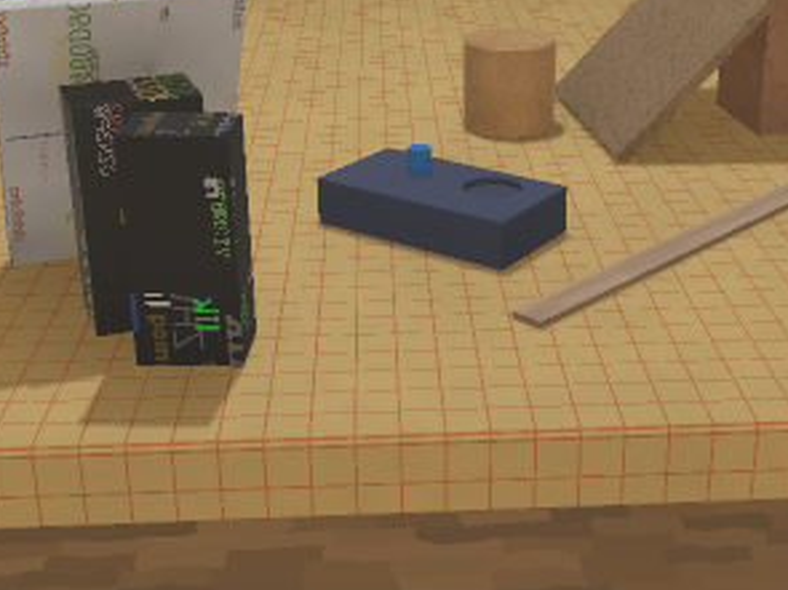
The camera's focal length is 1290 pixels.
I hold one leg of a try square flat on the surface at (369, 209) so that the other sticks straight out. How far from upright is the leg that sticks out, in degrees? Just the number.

90

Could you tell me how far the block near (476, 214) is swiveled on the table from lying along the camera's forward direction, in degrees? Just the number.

53

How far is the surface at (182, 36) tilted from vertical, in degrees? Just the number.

29

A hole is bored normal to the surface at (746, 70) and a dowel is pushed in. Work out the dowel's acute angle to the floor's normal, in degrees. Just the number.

90

